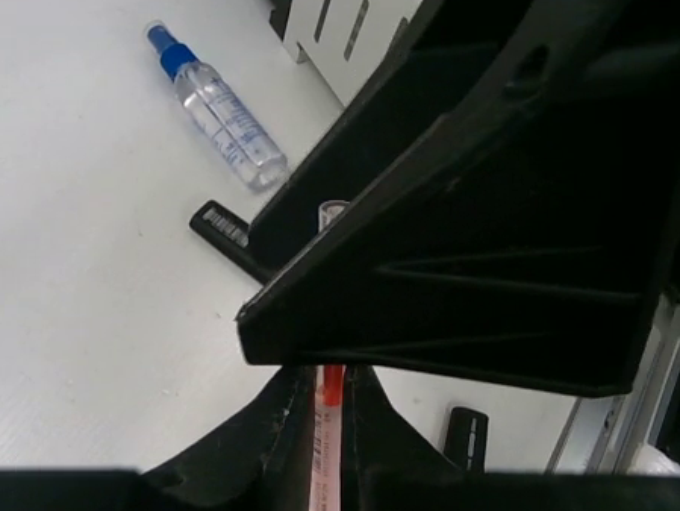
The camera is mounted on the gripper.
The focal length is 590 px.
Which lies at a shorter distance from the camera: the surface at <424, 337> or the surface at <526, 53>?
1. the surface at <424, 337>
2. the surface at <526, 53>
2. the surface at <526, 53>
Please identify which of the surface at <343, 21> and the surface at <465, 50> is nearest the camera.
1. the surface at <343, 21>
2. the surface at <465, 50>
2. the surface at <465, 50>
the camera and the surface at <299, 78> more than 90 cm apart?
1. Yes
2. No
2. No
